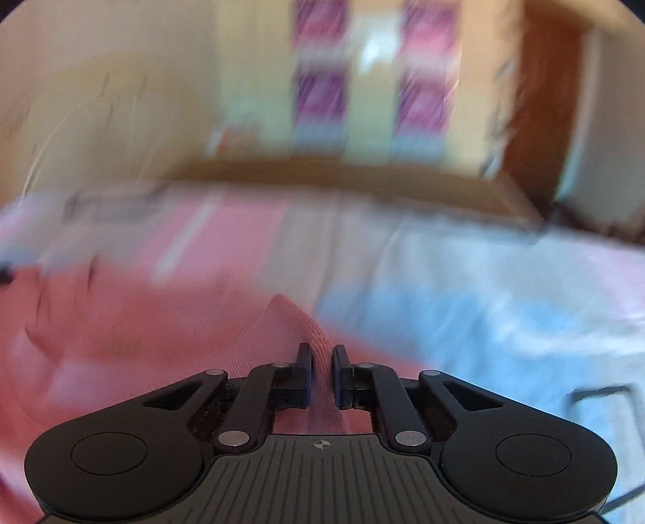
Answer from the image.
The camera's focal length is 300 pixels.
How far is the surface at x=333, y=479 from the surface at x=401, y=23?

2.33 m

How far is the surface at x=113, y=245 from the surface at x=427, y=124?

2.21 m

How far is the surface at x=408, y=103 from the surface at x=240, y=282?

2.14 m

